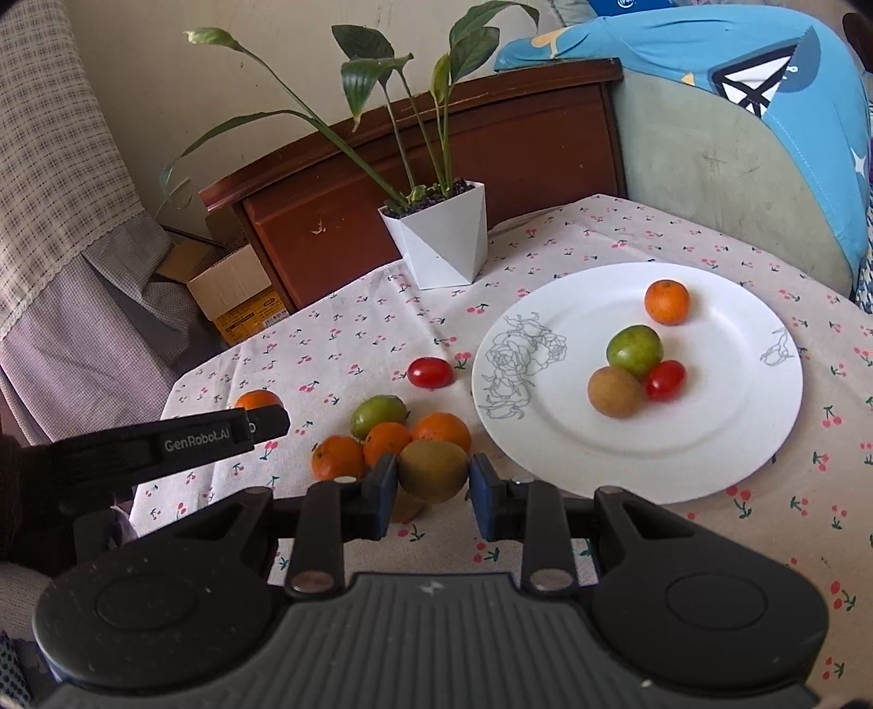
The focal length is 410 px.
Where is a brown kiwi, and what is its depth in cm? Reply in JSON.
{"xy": [434, 470], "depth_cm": 13.3}
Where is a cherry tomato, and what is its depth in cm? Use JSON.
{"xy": [430, 372], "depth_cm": 26.5}
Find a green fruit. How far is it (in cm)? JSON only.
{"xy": [378, 415], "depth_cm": 23.5}
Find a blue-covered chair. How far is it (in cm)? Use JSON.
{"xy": [737, 137], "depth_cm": 25.2}
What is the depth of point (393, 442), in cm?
21.2
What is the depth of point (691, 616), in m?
0.042
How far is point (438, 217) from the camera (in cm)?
33.1
